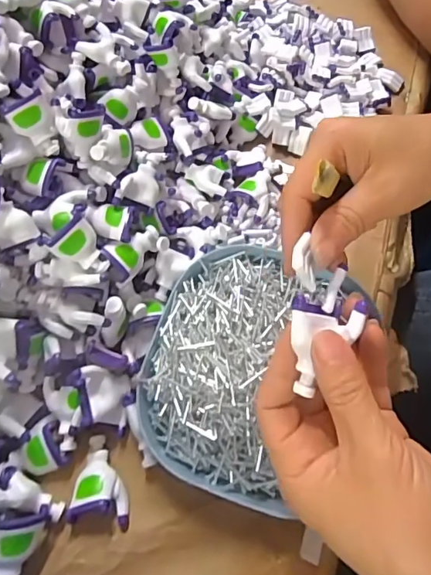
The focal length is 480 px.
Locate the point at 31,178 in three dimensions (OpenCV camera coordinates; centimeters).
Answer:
(-11.9, -7.4, 30.4)

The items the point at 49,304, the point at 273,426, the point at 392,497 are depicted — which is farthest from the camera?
the point at 49,304

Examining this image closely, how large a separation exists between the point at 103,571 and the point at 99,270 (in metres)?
0.16

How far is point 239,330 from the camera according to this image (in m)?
0.31

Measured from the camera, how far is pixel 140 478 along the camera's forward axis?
13.30 inches

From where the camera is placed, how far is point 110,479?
32.7cm

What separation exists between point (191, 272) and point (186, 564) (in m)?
0.16

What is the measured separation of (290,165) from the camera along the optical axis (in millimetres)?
400

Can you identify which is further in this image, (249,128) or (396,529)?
(249,128)

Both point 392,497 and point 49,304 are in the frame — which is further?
point 49,304

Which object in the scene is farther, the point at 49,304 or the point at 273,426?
the point at 49,304

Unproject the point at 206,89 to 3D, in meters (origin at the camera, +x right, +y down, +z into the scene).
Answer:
(-0.008, -0.165, 0.364)

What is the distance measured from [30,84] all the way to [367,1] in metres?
0.40

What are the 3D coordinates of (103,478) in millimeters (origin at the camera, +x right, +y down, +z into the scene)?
(-64, 101, 326)

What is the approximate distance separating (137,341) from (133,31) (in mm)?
235

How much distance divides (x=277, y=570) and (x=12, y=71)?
333 mm

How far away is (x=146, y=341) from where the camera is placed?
1.154 ft

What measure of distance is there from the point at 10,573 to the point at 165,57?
1.052 ft

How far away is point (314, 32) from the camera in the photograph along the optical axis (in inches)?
17.04

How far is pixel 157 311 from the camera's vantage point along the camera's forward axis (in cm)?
34.5

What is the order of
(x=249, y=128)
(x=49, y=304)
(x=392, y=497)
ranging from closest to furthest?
(x=392, y=497) → (x=49, y=304) → (x=249, y=128)

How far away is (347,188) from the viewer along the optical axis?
23.5cm

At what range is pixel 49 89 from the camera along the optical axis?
0.30 meters
